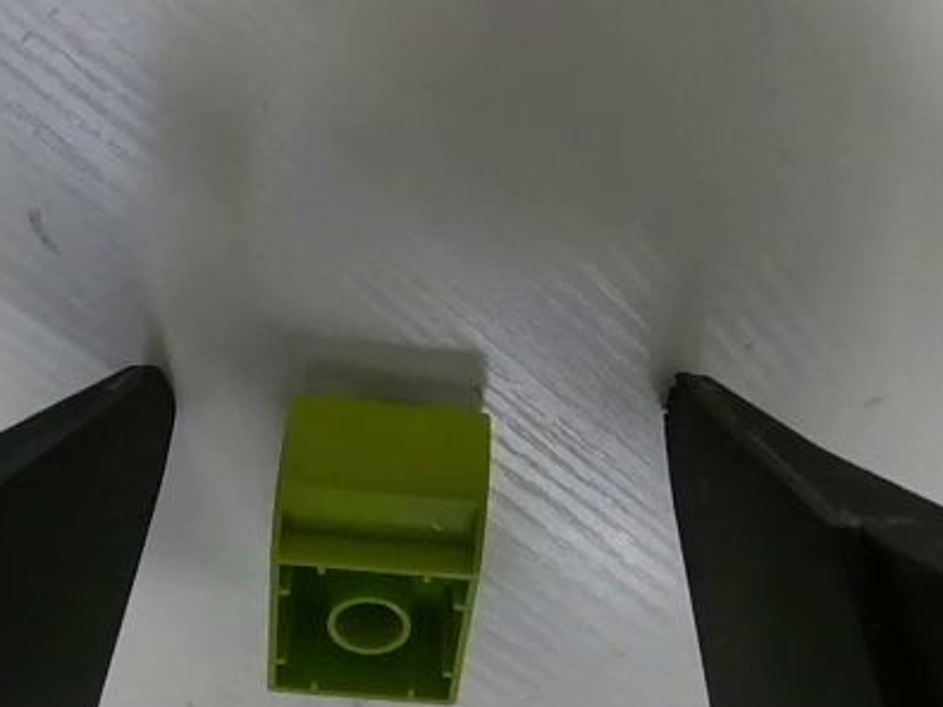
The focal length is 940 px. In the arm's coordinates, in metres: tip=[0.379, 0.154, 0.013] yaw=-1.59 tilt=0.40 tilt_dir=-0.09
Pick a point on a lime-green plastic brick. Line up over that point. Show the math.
Lime-green plastic brick: pixel (383, 481)
Where the gripper would land: (406, 393)
Error right in the image ≈ -0.003 m
Error up in the image ≈ -0.004 m
Image right, in the arm's axes = (cos(yaw), sin(yaw)) = (cos(-1.59), sin(-1.59)) = (-0.019, -1.000)
Image up, in the arm's axes = (-sin(yaw), cos(yaw)) = (1.000, -0.019)
Move = error right × image right + error up × image up = -0.003 × (-0.019, -1.000) + (-0.004) × (1.000, -0.019) = (-0.004, 0.003) m
Goal = tip + move = (0.379, 0.154) + (-0.004, 0.003) = (0.375, 0.157) m
Distance to move = √((-0.004)² + 0.003²) = 0.005 m
Lined up before the move (within 0.02 m)? 0.005 < 0.02, so yes
